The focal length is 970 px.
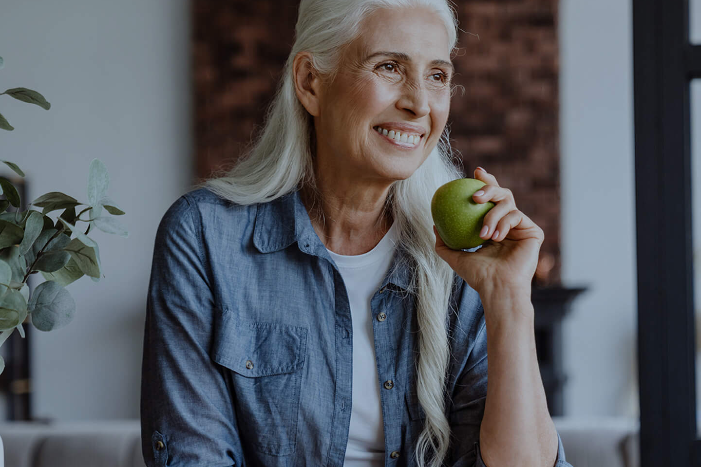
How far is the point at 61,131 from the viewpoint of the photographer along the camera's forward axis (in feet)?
17.6

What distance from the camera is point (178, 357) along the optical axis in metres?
1.26

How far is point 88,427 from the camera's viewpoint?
2803mm

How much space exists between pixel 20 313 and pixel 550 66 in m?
4.52

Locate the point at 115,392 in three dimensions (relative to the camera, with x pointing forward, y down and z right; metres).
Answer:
(5.27, 0.86, -1.28)

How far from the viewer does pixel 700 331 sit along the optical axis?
1.79 meters

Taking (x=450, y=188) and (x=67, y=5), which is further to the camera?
(x=67, y=5)

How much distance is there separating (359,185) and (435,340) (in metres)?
0.27

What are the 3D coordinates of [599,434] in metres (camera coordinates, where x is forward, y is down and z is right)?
(2.61, 0.54, 0.67)

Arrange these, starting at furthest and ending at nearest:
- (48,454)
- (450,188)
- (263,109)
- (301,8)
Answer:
(263,109)
(48,454)
(301,8)
(450,188)

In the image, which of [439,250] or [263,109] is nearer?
[439,250]

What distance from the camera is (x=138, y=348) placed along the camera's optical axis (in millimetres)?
5223

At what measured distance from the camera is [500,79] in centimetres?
515

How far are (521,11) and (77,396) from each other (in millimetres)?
3165

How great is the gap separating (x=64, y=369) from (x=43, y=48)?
5.83ft

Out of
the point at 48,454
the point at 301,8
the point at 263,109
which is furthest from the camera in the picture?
the point at 263,109

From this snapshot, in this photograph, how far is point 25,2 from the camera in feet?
17.8

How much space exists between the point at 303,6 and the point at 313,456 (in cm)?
69

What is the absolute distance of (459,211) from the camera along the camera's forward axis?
1.25 meters

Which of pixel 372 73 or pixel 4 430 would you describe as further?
pixel 4 430

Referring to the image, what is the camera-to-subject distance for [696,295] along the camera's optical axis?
180cm

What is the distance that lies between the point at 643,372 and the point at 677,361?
0.21ft

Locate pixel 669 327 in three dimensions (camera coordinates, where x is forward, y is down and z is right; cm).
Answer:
(176, 17, 58)
